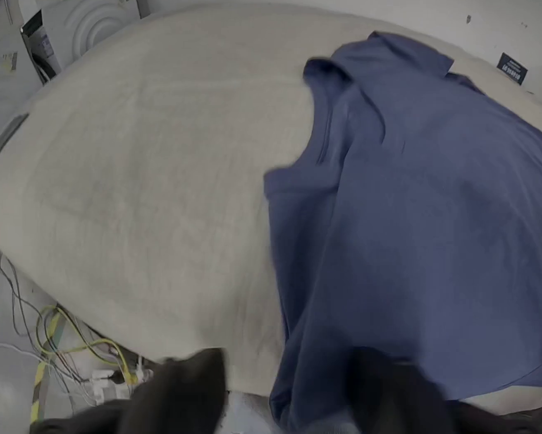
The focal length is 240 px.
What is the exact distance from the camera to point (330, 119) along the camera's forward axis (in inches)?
7.68

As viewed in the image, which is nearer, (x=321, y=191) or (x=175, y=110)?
(x=321, y=191)

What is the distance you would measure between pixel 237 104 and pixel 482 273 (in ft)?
0.884

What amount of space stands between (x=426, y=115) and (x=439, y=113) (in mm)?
36

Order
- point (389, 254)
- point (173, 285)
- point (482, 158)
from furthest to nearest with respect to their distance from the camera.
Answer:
point (482, 158) → point (389, 254) → point (173, 285)

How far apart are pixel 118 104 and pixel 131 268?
0.235 m

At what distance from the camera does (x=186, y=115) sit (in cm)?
20.6

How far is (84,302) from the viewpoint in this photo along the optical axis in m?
0.138

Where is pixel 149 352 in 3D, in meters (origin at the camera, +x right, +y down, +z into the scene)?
(-0.086, 0.089, 0.129)

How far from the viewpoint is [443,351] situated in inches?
4.56

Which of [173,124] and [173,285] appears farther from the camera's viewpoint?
[173,124]

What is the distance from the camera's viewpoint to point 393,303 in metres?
0.133

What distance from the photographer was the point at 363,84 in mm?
231

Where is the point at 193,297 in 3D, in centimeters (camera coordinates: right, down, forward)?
(-4.4, 4.4, 12.2)

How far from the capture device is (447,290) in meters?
0.136

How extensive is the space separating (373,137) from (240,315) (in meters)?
0.170

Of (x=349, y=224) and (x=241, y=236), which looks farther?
(x=349, y=224)

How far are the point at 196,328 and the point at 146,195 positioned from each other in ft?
0.324

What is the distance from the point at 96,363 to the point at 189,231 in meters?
0.671

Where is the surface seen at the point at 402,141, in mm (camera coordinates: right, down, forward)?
(113, -70, 179)

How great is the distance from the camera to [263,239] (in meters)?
0.135

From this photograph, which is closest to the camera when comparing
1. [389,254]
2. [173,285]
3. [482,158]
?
[173,285]

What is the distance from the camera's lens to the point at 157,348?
125 mm
